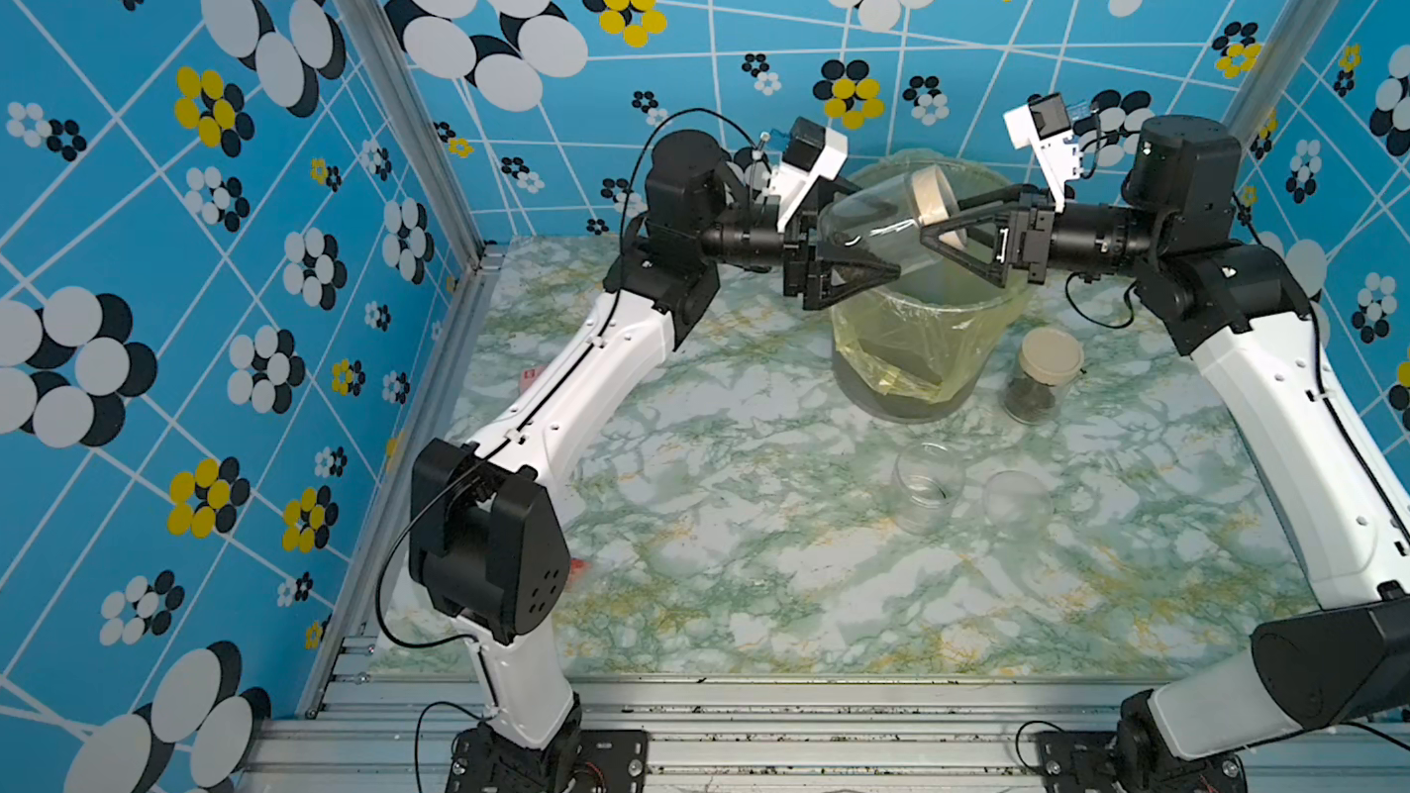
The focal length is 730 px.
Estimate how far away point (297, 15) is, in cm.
82.6
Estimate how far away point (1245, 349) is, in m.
0.478
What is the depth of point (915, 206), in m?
0.605
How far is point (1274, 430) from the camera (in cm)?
46.7
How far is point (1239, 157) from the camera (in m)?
0.511
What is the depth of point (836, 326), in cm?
90.4
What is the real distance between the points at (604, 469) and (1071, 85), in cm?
84.3
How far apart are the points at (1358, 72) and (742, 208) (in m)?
0.795
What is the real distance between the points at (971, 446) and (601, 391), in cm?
62.0
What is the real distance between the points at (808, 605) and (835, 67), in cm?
70.8
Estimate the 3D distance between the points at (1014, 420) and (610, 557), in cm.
57.1
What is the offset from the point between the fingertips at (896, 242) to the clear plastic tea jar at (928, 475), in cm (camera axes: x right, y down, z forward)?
9.2, 27.8, 30.4
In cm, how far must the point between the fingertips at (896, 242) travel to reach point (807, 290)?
10.0
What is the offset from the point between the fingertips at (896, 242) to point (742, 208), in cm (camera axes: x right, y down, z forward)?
-13.9, -2.9, -0.6
